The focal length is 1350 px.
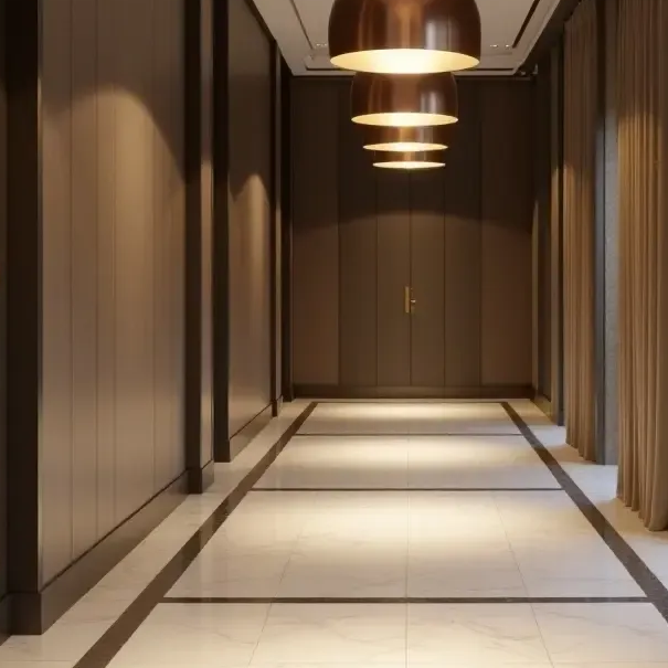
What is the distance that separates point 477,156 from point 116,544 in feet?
30.7

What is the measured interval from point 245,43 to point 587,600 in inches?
267

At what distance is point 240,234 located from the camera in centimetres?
1089

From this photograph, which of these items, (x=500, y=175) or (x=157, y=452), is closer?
(x=157, y=452)

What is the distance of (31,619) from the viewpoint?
17.3 ft

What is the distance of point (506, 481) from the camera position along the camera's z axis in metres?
9.05

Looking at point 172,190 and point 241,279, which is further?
point 241,279

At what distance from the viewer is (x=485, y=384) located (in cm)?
1512

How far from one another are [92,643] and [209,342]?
4.08 m

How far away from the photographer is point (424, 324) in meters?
15.1

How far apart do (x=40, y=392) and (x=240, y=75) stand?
236 inches

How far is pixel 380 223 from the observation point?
49.6ft

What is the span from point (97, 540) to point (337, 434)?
5730 mm

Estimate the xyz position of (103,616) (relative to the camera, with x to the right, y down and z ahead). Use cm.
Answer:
(-93, 115, 557)

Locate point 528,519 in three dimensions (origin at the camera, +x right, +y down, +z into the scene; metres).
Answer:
(1.10, 1.05, 7.63)

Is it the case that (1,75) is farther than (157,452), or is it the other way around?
(157,452)

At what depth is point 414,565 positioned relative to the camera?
6.40 metres

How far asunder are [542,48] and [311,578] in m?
8.21

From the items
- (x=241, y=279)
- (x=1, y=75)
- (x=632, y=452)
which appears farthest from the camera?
(x=241, y=279)

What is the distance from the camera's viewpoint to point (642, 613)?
5.46 metres

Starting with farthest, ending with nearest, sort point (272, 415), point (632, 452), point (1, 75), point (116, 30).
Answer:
point (272, 415) > point (632, 452) > point (116, 30) > point (1, 75)

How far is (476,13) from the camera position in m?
4.96

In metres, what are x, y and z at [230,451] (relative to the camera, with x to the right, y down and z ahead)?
(-0.77, 0.87, 10.10)
